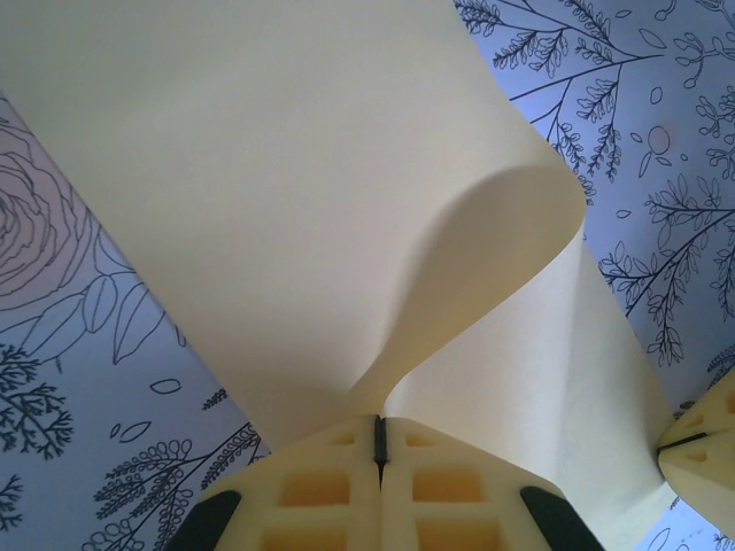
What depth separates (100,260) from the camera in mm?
87

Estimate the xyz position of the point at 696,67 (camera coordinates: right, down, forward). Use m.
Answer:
(0.105, -0.068, 0.143)

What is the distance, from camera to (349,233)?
10.4cm

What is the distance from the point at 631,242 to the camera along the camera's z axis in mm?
133

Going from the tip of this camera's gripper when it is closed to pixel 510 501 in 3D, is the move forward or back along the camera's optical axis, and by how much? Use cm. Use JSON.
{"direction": "back", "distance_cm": 3.4}

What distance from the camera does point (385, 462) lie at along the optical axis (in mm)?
70

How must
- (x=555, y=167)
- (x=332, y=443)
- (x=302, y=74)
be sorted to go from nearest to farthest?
(x=332, y=443) < (x=302, y=74) < (x=555, y=167)

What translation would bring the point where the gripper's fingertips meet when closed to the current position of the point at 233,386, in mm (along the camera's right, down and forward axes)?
(-31, -11, 1)

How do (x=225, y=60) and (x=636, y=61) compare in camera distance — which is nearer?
(x=225, y=60)

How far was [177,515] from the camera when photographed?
9.1cm

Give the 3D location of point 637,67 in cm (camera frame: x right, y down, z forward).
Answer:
(8.1, -6.4, 13.5)

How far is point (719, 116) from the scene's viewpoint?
0.147 meters

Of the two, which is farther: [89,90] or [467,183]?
[467,183]

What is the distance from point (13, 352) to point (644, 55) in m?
0.179

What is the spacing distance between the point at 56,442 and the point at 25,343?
0.020 metres

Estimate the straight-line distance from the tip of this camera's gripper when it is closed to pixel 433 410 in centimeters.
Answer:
2.1

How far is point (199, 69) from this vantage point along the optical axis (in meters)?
0.093

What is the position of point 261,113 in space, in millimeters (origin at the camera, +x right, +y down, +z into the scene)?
(-24, -36, 97)

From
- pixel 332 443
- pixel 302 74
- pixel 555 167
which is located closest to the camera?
pixel 332 443

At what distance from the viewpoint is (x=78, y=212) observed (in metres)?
0.085

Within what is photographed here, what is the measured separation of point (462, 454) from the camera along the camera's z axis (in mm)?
73

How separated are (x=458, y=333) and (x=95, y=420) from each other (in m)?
0.081

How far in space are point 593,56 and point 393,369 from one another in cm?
10.7

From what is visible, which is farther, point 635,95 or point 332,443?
point 635,95

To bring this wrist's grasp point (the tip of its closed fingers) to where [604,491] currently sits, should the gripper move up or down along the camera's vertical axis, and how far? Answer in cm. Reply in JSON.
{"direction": "down", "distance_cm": 2.8}

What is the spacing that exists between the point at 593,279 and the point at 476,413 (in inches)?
2.06
